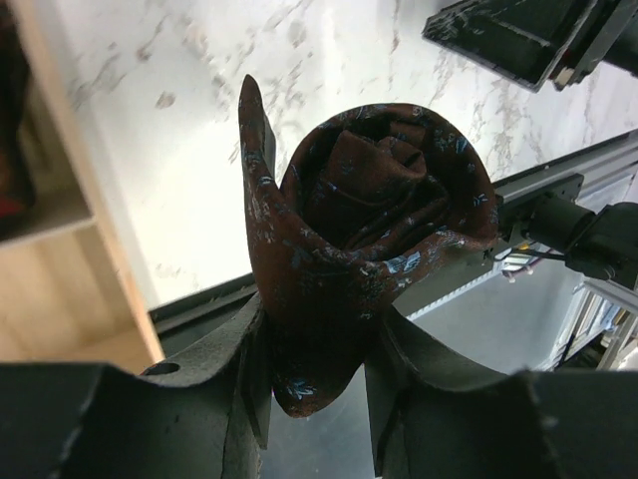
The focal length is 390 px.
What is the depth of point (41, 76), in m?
0.149
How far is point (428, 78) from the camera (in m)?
0.323
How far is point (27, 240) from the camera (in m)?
0.173
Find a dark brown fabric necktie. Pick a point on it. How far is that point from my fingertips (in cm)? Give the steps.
Where the fingertips would meet: pixel (320, 290), depth ≈ 14.9 cm
Dark brown fabric necktie: pixel (384, 199), depth ≈ 10.5 cm
Forward = object depth - fingertip depth = 10.5 - 14.9 = -4.4 cm
Right of the fingertips ≈ 1.8 cm
Down from the fingertips ≈ -3.0 cm
Straight-line distance = √(forward² + right² + down²) = √((-4.4)² + 1.8² + (-3.0)²) = 5.6 cm
